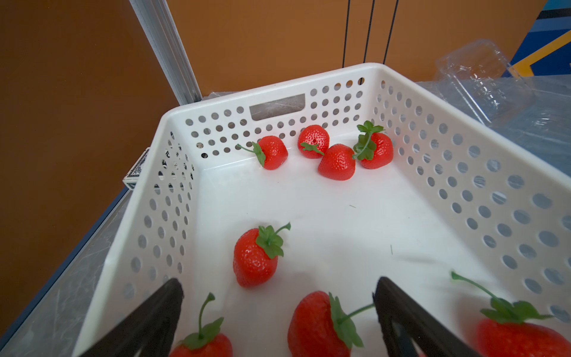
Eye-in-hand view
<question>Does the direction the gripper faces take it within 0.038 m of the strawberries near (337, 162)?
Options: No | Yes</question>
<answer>No</answer>
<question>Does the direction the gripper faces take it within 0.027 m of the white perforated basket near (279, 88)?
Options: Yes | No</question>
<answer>No</answer>
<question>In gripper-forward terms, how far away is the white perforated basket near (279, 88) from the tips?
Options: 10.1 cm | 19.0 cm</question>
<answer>19.0 cm</answer>
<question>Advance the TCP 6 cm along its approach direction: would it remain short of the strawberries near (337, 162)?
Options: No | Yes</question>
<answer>Yes</answer>
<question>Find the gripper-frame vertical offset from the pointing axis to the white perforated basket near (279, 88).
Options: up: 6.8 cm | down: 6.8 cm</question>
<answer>up: 6.8 cm</answer>
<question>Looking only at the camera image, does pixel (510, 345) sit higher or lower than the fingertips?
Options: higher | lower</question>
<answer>lower</answer>
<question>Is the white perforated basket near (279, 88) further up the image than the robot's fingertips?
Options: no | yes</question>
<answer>yes</answer>
